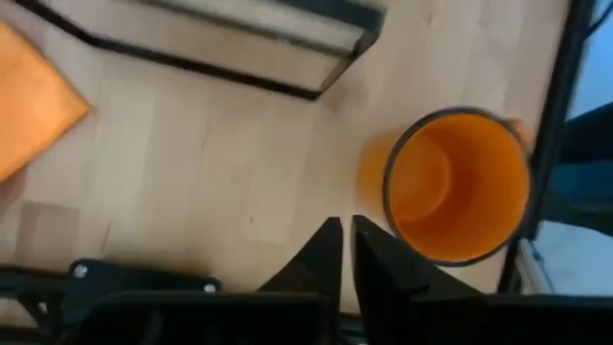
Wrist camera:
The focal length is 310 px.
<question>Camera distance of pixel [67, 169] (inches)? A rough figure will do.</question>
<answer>Depth: 11 in.</answer>
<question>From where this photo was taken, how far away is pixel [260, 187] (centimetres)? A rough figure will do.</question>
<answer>30 cm, roughly.</answer>
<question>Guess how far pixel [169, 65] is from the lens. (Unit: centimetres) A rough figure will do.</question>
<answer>The depth is 27 cm.</answer>
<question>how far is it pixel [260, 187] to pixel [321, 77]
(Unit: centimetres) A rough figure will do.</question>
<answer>~12 cm</answer>
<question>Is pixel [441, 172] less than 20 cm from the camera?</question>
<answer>no</answer>
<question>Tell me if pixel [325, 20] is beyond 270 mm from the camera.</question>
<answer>no</answer>
